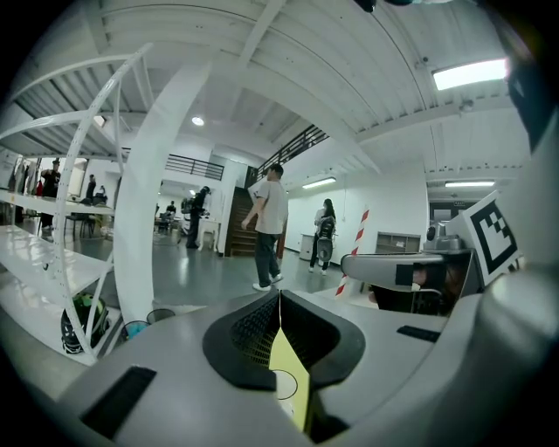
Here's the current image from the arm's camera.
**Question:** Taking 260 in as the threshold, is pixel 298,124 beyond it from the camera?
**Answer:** No.

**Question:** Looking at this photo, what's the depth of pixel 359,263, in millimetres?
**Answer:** Somewhere near 126 mm.

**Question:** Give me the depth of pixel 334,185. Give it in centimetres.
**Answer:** Roughly 367.9 cm.

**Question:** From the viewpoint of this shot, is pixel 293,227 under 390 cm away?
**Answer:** No.

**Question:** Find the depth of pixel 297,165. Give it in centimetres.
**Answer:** About 333.3 cm from the camera.

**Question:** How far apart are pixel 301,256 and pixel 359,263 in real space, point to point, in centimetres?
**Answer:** About 355.2 cm.

